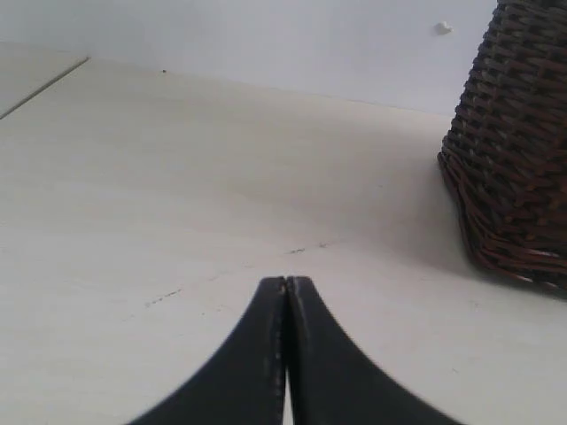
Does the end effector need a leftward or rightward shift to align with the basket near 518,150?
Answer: right
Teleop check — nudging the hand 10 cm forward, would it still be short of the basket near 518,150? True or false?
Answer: true
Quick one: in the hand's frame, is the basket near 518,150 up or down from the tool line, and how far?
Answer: down 2.4 cm
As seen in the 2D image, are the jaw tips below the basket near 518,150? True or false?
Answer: true
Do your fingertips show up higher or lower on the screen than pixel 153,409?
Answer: higher
